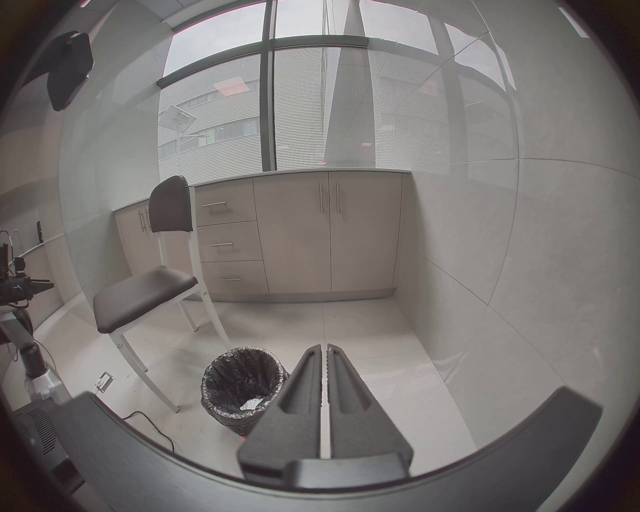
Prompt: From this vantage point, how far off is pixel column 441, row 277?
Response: Approx. 599 mm

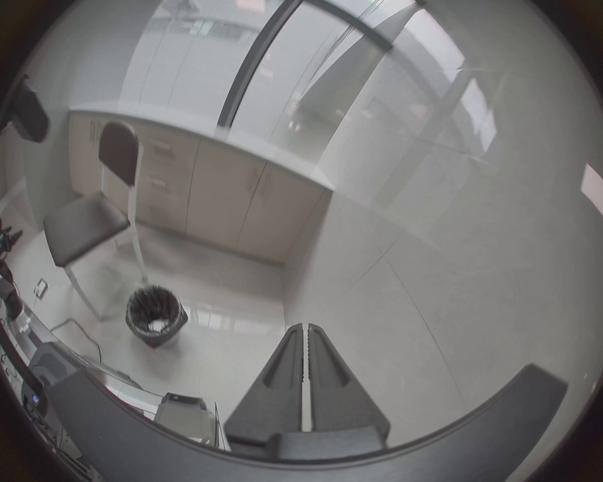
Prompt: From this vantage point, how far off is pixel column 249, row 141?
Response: Approx. 923 mm

